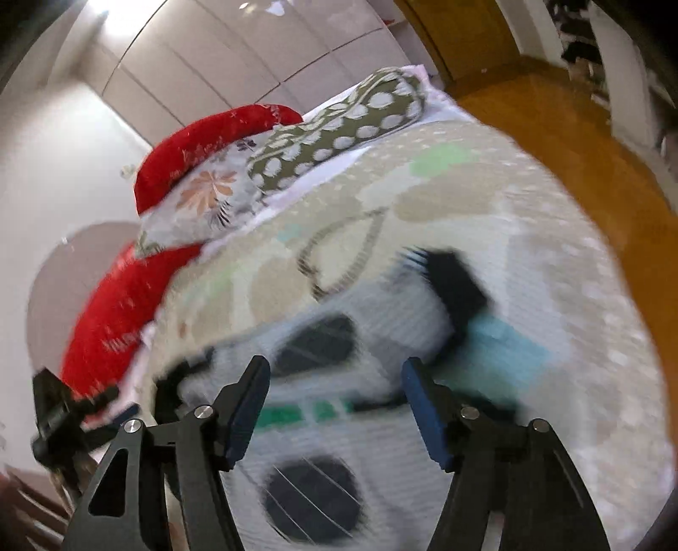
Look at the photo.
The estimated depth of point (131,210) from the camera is 1.452 metres.
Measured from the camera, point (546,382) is 0.116 metres away.
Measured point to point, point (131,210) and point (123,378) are 1.464 metres apart.
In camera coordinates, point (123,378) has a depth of 0.648 metres.
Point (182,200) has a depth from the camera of 0.583 metres.
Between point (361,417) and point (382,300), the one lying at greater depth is point (382,300).
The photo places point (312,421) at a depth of 0.204 metres.
